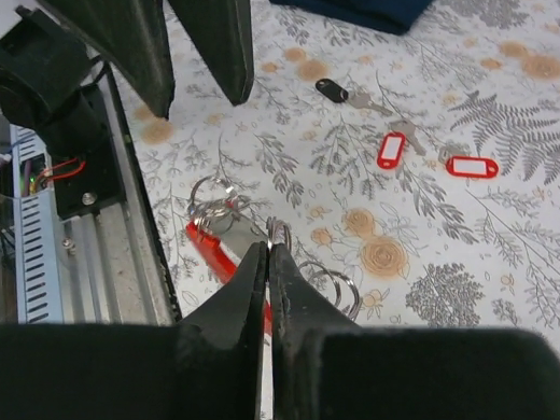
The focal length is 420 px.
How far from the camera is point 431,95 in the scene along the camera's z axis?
47.4cm

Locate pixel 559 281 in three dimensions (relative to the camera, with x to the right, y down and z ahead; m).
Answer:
(0.228, 0.058, 0.346)

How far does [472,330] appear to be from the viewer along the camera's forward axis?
0.035 m

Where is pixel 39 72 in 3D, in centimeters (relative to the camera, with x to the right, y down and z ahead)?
(-21.0, -12.0, 35.9)

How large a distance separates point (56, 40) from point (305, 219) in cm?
28.0

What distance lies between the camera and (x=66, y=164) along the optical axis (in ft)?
1.494

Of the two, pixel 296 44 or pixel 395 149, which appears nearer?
pixel 395 149

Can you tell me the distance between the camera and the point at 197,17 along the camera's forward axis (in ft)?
0.469

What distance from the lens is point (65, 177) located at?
448mm

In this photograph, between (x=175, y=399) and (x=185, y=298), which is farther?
(x=185, y=298)

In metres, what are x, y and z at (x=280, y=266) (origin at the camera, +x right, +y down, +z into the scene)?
(0.000, 0.016, 0.119)

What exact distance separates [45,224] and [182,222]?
146 millimetres

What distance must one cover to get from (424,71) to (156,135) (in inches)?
12.74

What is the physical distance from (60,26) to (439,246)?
0.398 metres

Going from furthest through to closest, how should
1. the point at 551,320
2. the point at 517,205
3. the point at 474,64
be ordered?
1. the point at 474,64
2. the point at 517,205
3. the point at 551,320

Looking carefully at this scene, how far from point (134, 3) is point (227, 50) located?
3.1 centimetres

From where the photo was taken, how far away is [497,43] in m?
0.511

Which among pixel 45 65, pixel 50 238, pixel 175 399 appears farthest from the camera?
pixel 50 238

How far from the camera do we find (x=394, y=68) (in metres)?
0.504

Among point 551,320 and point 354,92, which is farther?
point 354,92

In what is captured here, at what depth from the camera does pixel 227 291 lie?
0.100m

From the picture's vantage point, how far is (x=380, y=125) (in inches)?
17.99

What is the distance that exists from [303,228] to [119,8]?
11.55 inches
